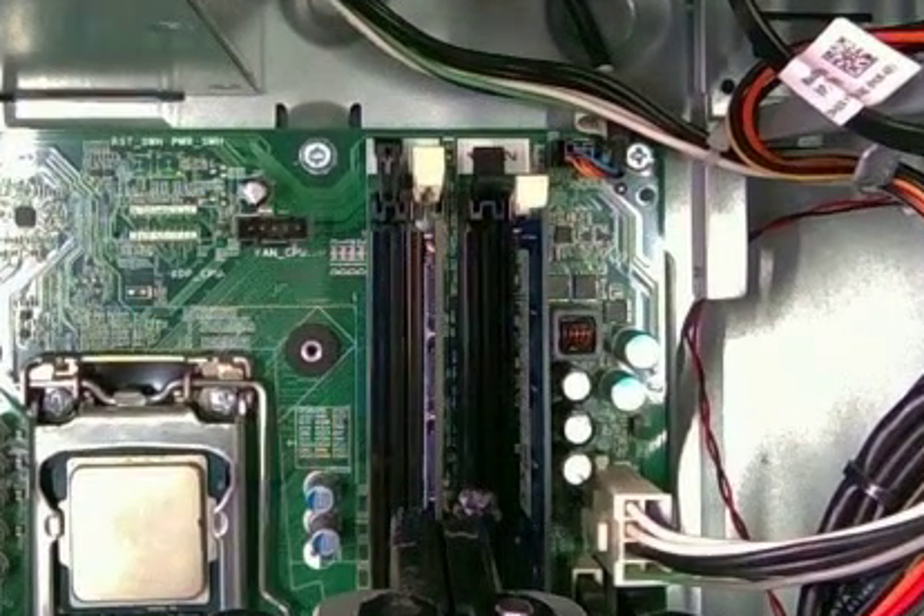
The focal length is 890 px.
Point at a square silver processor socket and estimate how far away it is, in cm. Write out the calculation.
Pixel: (135, 507)
Endpoints: (136, 456), (136, 603)
Size in the image = 603 - 456 = 147 px
Physical size ≈ 3.2 cm
Depth = focal length * physical size / size in the image = 890 * 3.2 / 147 = 19.4 cm
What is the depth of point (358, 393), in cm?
20.0
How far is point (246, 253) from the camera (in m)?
0.199
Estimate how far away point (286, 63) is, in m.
0.210
